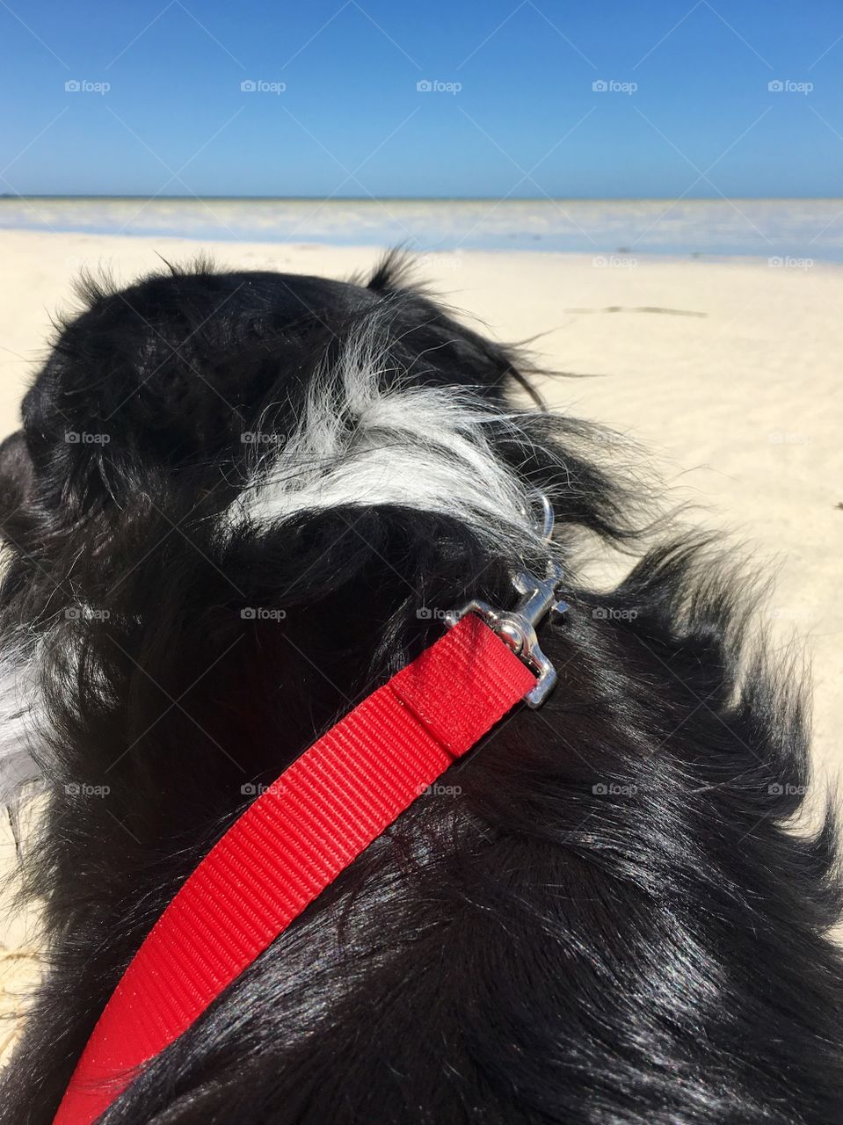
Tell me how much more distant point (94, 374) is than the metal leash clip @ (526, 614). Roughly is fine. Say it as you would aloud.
Seventy-two millimetres.
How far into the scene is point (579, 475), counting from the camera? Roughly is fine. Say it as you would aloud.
Three hundred sixty-three millimetres.
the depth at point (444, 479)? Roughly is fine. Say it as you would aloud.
Three hundred twenty millimetres.
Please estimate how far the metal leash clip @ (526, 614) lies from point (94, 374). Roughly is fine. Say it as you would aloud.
One hundred sixty-seven millimetres.
